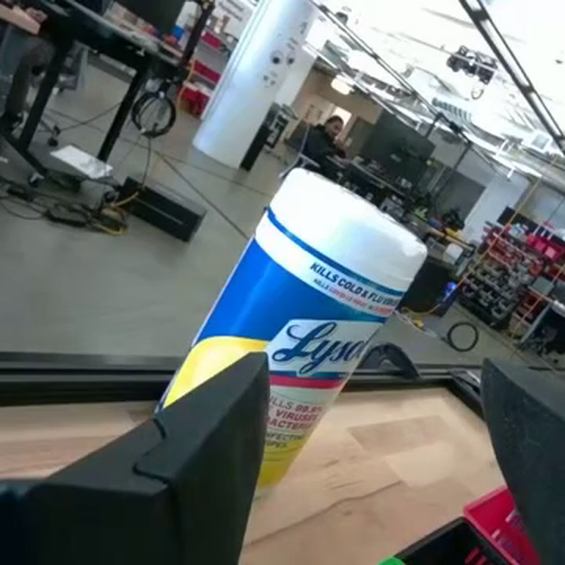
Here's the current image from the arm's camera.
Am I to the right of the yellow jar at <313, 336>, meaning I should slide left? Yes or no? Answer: Yes.
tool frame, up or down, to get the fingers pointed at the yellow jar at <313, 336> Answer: Down.
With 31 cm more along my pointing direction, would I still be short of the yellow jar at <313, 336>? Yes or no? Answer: No.
